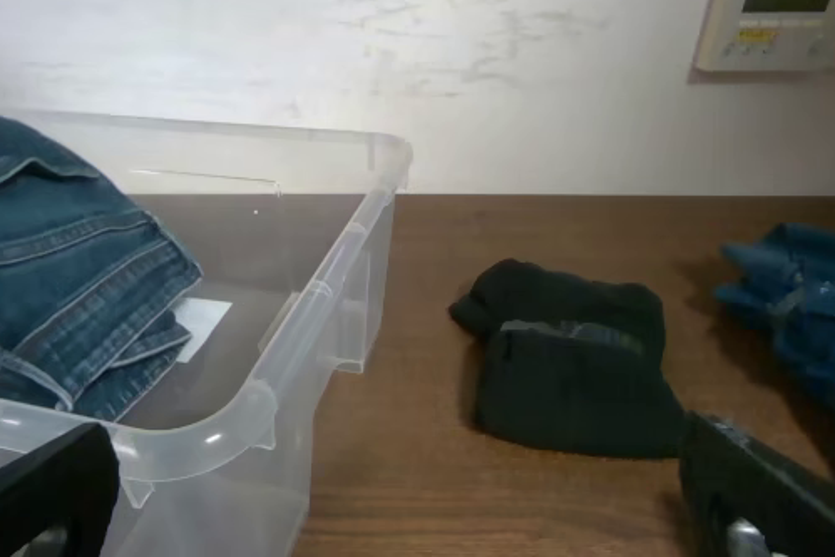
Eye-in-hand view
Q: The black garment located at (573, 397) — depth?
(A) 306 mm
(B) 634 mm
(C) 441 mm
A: A
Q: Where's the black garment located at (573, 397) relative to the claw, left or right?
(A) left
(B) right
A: B
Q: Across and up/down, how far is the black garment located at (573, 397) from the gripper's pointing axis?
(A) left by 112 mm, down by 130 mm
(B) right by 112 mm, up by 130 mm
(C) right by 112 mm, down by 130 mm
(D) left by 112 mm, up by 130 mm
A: C
